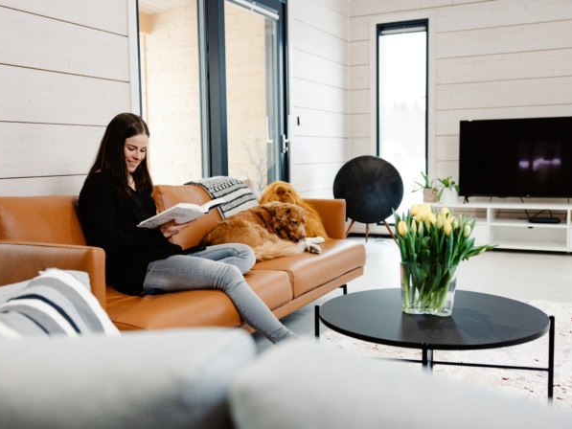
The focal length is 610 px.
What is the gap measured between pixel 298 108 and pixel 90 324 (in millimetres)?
4923

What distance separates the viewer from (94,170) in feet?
8.47

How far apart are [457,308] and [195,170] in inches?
106

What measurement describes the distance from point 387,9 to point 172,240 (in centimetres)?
447

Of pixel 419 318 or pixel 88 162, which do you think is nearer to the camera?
pixel 419 318

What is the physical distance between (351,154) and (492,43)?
1841mm

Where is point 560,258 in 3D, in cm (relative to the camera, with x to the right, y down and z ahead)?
(237, 38, 530)

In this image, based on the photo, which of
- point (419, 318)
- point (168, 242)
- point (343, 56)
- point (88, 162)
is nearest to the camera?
point (419, 318)

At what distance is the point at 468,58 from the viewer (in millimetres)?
6108

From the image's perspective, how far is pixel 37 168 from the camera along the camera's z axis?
2.85m

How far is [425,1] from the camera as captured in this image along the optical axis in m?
6.26

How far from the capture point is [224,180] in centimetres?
365

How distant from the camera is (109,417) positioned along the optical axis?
0.48m

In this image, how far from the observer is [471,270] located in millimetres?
4818

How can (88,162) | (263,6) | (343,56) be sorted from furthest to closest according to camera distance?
(343,56) → (263,6) → (88,162)

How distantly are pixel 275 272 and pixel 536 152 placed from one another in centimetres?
373

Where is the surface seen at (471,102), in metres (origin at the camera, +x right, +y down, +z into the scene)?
(1.85, -1.11, 6.12)

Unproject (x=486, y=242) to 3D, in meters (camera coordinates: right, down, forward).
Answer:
(1.84, 0.26, 5.65)

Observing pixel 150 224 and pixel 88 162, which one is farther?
pixel 88 162

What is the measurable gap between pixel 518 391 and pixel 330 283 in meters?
1.28

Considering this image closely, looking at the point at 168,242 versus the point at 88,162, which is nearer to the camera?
the point at 168,242

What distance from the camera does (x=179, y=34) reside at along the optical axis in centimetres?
453

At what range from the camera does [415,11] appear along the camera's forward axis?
6321 millimetres
